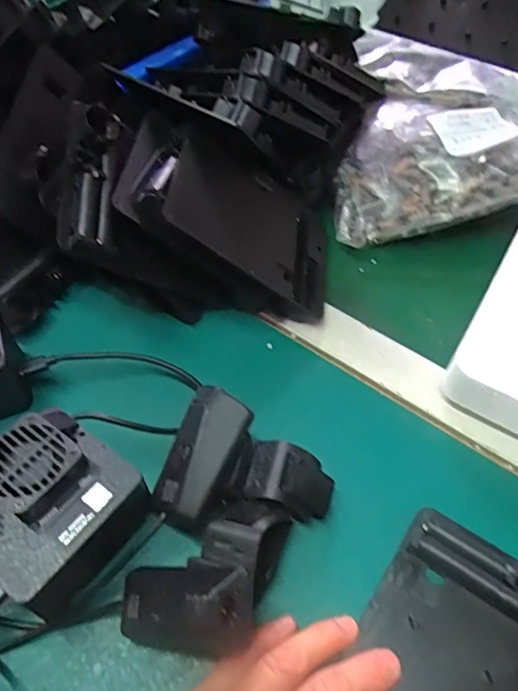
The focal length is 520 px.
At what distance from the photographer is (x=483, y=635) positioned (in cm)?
25.2

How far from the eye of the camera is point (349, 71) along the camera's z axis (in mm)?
458

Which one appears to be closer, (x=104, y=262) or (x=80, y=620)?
(x=80, y=620)

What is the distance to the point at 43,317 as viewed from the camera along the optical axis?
37.2cm

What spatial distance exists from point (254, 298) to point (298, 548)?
171 mm

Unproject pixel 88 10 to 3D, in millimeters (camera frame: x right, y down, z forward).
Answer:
(-128, -252, 401)

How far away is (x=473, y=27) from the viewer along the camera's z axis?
596 millimetres

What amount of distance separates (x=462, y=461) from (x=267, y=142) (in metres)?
0.27

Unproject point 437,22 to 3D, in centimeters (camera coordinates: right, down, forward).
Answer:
(20.9, -37.9, 61.3)

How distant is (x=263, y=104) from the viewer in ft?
1.23

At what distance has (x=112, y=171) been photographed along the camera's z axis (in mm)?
331

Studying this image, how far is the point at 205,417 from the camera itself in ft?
0.90

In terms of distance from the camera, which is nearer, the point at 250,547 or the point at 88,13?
the point at 250,547

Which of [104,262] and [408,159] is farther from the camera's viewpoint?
[408,159]

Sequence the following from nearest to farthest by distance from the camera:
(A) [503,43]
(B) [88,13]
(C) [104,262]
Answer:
1. (C) [104,262]
2. (B) [88,13]
3. (A) [503,43]

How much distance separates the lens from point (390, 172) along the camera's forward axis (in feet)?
1.43

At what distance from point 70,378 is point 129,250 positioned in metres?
0.09

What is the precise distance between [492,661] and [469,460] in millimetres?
112

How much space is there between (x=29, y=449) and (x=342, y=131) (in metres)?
0.36

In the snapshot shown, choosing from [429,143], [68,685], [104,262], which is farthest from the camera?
[429,143]

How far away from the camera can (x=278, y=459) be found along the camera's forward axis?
285 millimetres

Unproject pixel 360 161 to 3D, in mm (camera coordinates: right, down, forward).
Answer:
(86, -155, 442)
